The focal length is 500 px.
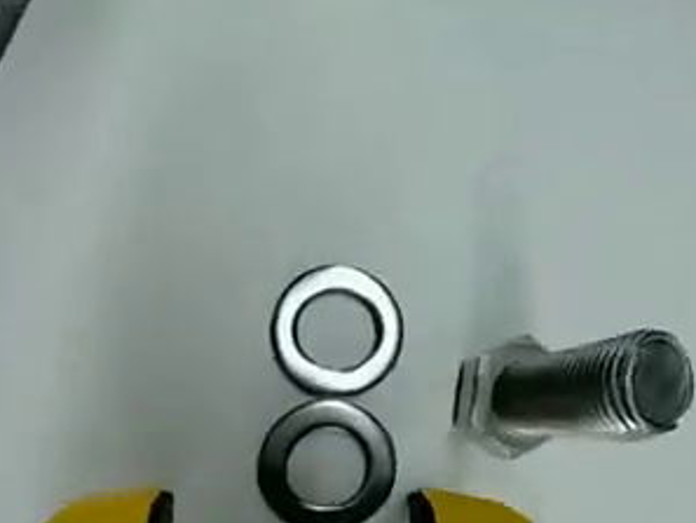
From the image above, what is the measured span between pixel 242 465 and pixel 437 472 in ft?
0.18

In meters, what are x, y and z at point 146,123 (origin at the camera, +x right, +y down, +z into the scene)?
(-0.065, -0.047, 0.150)

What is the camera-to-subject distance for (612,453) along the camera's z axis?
0.13 meters

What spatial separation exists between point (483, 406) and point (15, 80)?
197 mm

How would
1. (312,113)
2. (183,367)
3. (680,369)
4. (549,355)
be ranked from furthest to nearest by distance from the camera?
(312,113) → (183,367) → (549,355) → (680,369)

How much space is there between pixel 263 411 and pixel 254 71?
0.11 m

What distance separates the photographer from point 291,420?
0.13 meters

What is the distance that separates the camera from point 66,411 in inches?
4.75

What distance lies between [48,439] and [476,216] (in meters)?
0.15

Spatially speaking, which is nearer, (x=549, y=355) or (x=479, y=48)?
(x=549, y=355)

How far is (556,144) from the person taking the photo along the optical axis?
164 mm

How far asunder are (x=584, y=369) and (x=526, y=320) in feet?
0.19

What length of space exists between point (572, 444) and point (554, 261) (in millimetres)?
57

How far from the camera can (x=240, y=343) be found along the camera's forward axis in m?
0.13

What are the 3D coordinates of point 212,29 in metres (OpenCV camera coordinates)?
(-0.047, -0.086, 0.164)

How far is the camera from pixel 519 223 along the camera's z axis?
152mm

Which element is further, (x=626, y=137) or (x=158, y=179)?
(x=626, y=137)

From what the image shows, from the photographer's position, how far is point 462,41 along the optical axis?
0.17 m

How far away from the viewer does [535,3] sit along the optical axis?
0.612ft

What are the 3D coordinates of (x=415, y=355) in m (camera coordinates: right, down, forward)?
(0.019, 0.026, 0.137)

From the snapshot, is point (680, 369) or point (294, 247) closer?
point (680, 369)

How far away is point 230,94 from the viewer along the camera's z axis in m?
0.15

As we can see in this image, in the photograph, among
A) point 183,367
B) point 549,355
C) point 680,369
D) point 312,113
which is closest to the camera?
point 680,369
